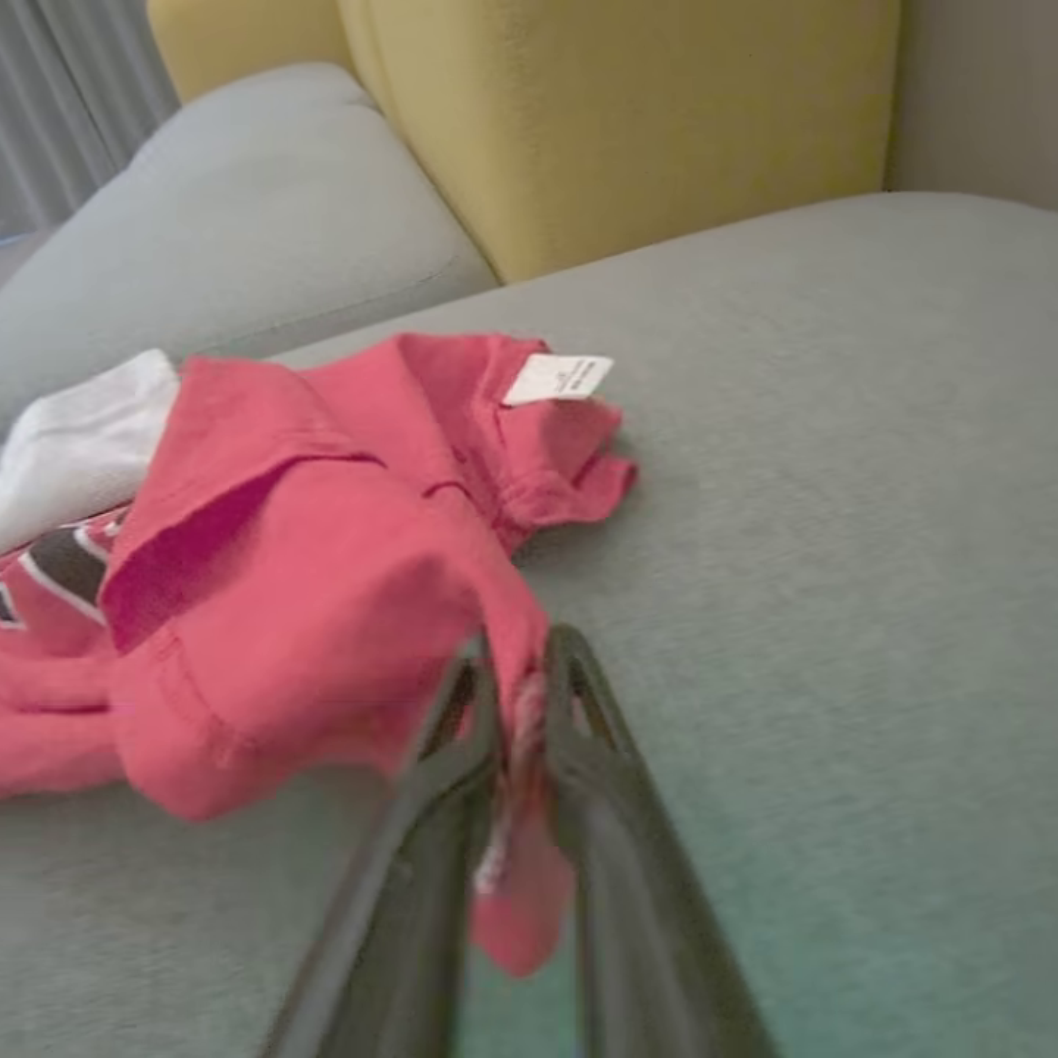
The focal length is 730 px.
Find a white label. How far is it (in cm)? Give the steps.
Location: (560, 376)
Opposite edges: (515, 381), (609, 371)
Size in pixels = sqrt((609 - 515)^2 + (381 - 371)^2) = 95 px
True size: about 2.9 cm
Depth = focal length * true size / size in pixels = 730 * 2.9 / 95 = 22.3 cm
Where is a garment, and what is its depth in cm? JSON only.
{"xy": [194, 648], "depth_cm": 13.5}
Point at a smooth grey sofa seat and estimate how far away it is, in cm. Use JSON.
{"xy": [1004, 592], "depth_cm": 19.0}
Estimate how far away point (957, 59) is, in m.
0.466
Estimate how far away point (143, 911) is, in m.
0.172
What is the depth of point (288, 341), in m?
0.588
